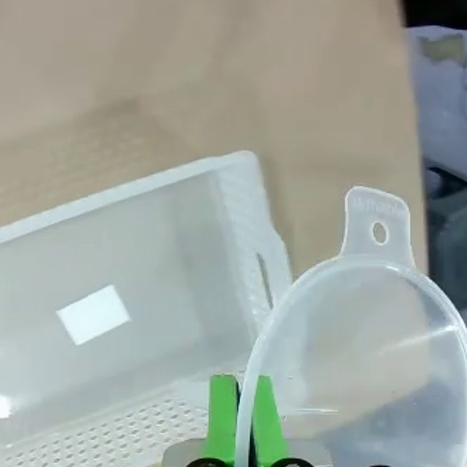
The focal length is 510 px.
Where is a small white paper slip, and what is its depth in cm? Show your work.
Position in the image: (92, 312)
Edges: (66, 329), (122, 301)
Size in pixels = √((122 - 66)² + (329 - 301)²) = 63 px
True size ≈ 5.3 cm
Distance from the camera = focal length · true size / size in pixels = 510 · 5.3 / 63 = 42.9 cm
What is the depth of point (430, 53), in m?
1.38
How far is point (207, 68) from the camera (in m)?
0.38
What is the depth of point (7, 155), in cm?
35.1
